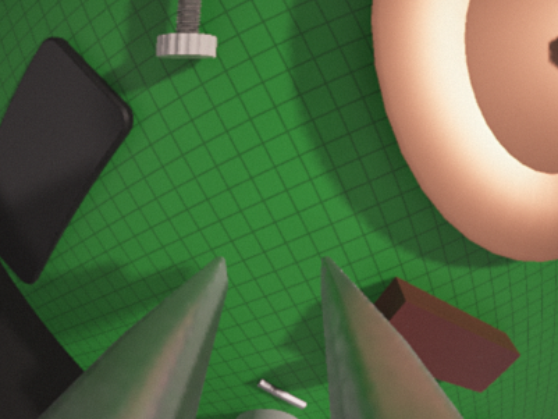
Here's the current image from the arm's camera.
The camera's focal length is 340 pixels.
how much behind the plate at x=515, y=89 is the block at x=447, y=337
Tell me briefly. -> 2.9 cm, approximately.
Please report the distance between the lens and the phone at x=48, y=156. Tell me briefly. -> About 14.5 cm.
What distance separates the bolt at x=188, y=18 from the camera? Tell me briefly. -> 11.3 cm or so.
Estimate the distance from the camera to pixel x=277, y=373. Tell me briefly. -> 19.5 cm.
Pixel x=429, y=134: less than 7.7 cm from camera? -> Nope.
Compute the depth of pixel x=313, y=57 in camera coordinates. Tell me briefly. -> 13.0 cm, roughly.
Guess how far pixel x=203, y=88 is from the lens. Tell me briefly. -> 13.8 cm or so.
